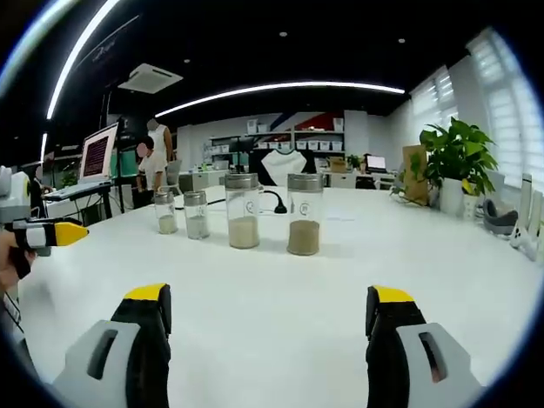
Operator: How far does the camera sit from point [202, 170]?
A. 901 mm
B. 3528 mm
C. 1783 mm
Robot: B
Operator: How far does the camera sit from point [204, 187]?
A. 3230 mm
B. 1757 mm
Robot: A
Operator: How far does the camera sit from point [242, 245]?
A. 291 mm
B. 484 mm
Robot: A
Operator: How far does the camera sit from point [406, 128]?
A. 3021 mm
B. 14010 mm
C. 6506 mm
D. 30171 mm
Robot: A
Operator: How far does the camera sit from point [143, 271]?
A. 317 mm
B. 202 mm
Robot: B
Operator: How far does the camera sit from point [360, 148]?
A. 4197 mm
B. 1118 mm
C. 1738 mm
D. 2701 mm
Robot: A
